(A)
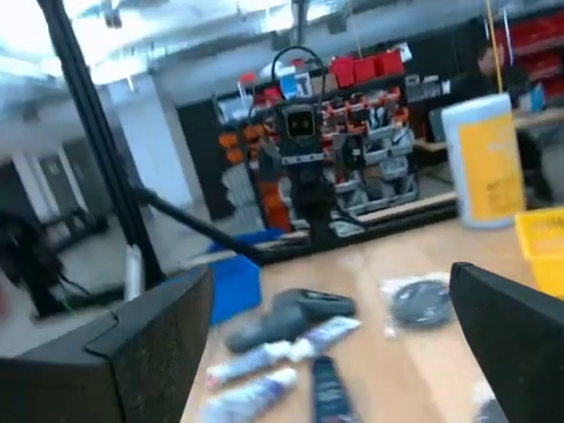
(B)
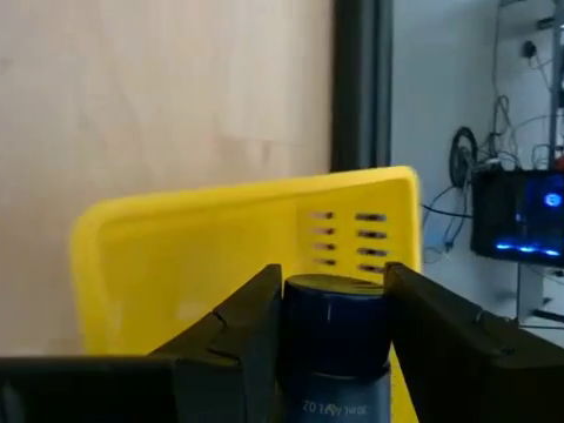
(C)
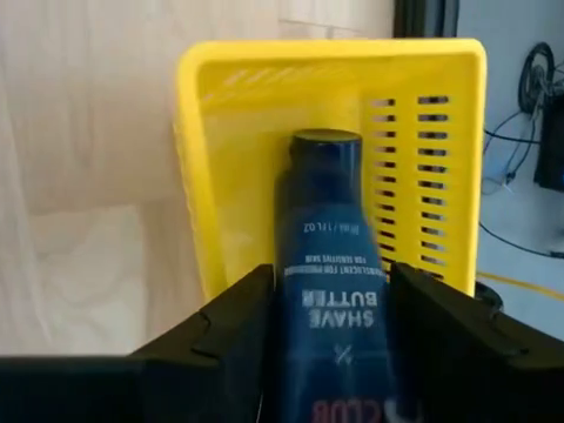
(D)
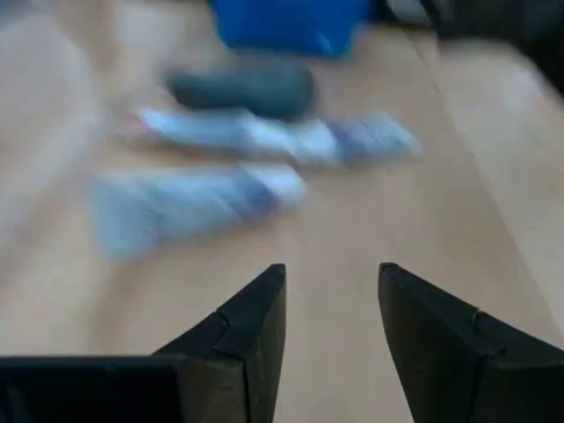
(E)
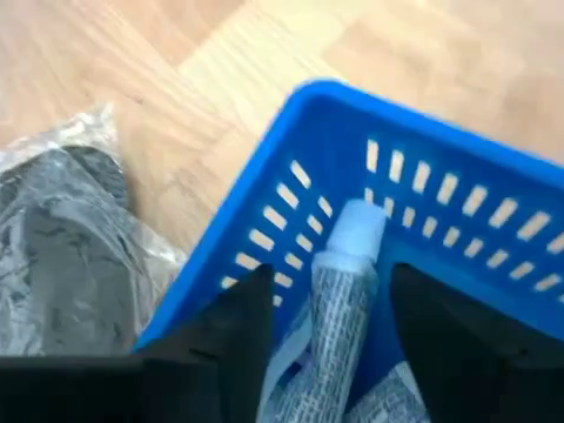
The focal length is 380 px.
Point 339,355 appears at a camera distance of 0.10 metres.
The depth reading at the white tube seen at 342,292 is 0.11 metres.
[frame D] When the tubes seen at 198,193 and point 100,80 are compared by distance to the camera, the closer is the tubes seen at 198,193.
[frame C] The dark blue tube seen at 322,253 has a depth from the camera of 0.09 metres.
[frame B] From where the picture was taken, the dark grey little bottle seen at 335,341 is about 0.09 metres away.
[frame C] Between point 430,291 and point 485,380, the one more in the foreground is point 485,380.
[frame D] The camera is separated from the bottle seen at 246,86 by 0.25 metres.
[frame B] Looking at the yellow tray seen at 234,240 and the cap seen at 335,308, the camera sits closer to the cap.
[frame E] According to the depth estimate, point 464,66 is 0.15 metres from the camera.
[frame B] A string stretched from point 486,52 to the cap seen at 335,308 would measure 2.41 metres.
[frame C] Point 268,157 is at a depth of 0.16 metres.
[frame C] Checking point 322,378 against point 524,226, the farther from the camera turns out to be point 524,226.
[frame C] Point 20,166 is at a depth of 0.12 metres.
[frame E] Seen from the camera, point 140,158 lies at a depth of 0.18 metres.
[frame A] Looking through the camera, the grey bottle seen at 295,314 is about 0.48 metres away.
